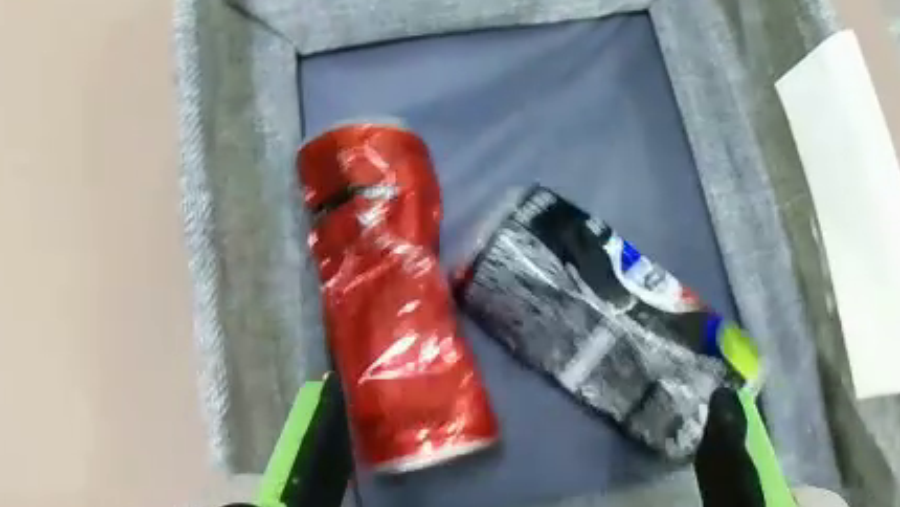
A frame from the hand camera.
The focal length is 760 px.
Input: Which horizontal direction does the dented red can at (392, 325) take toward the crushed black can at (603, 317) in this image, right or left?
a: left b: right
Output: b: right
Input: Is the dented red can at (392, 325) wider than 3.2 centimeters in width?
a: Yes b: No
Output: a: Yes
